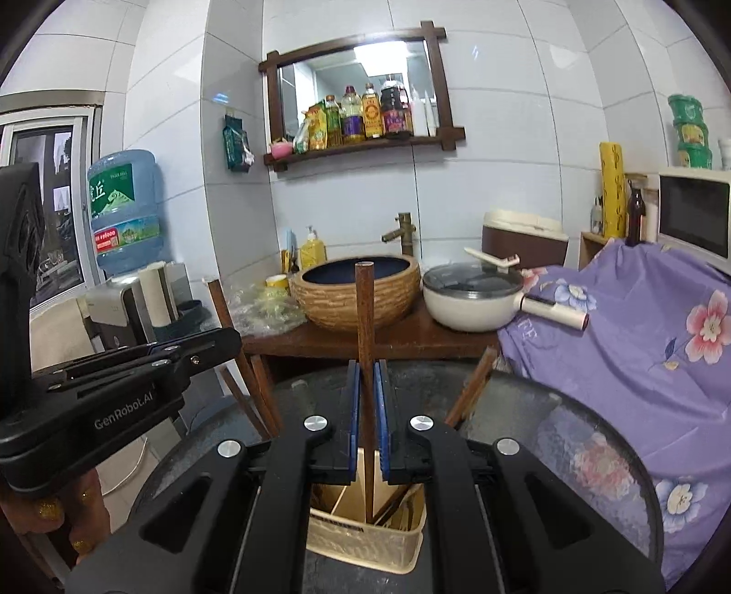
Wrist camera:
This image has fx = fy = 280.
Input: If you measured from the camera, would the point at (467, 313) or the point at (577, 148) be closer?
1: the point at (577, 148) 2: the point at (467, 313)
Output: 2
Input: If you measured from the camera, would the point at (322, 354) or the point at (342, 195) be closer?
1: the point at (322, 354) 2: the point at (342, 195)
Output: 1
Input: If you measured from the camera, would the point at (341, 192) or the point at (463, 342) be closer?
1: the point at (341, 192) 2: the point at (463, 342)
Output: 2
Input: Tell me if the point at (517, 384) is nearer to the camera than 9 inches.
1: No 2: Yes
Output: 1
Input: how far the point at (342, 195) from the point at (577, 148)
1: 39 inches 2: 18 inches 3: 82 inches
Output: 1
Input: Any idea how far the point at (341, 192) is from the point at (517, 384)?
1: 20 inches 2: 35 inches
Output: 2
